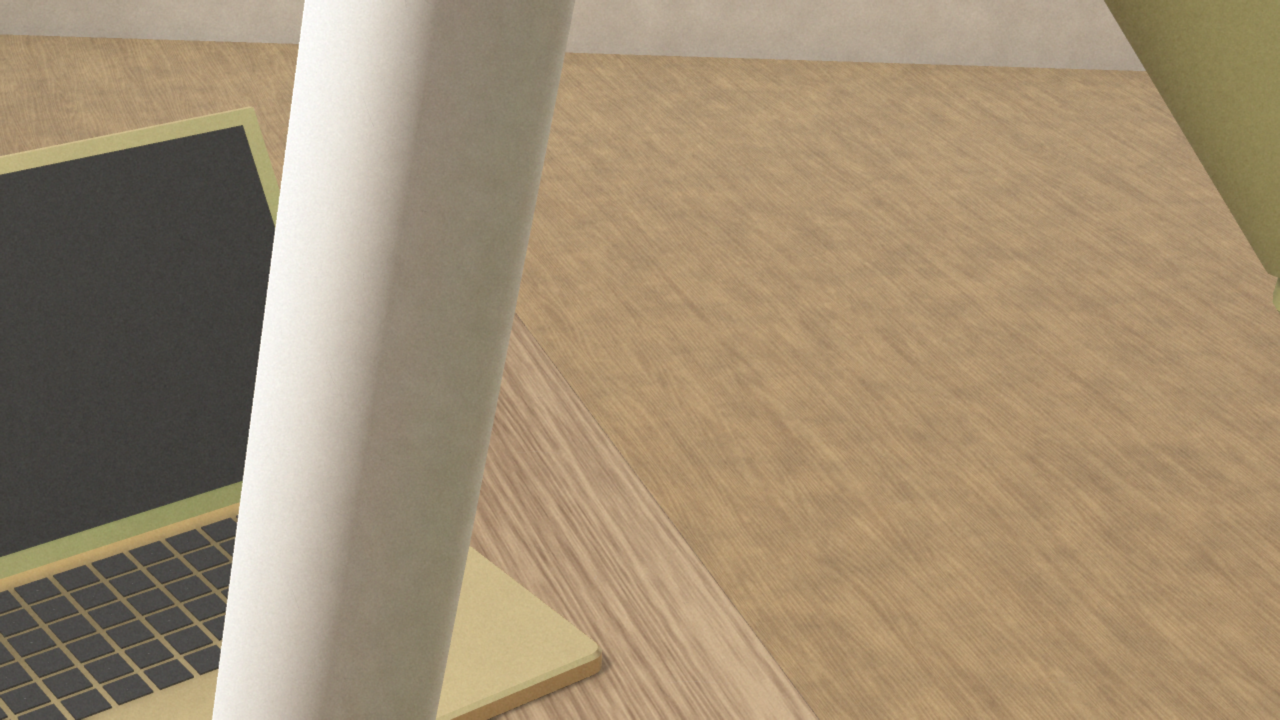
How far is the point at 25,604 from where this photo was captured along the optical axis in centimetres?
92.5

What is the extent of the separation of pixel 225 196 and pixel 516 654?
0.980ft

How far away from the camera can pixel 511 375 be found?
3.859 ft

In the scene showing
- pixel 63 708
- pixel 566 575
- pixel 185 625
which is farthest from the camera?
pixel 566 575

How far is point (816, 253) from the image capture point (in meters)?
3.166

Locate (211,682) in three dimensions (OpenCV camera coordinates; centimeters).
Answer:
(-18.5, 13.9, 87.5)

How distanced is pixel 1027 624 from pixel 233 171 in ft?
4.636

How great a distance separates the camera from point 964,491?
2503 mm

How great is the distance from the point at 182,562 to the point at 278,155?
8.500 feet

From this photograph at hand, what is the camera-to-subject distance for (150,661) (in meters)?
0.886

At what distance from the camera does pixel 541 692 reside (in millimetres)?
890

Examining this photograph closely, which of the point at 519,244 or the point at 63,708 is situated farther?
the point at 63,708

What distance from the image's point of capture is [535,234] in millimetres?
3199

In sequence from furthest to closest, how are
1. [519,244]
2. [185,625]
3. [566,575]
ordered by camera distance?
1. [566,575]
2. [185,625]
3. [519,244]

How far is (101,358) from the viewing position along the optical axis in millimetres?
987

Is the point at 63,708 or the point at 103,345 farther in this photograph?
the point at 103,345

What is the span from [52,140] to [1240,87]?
11.105 ft

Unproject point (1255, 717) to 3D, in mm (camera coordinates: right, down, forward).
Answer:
(638, 370, 2097)

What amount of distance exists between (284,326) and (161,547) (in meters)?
0.630

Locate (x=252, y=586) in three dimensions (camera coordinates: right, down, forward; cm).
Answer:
(-7.6, 4.4, 39.6)

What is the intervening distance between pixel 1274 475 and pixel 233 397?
72.82 inches

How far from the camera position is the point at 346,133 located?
1.139 ft
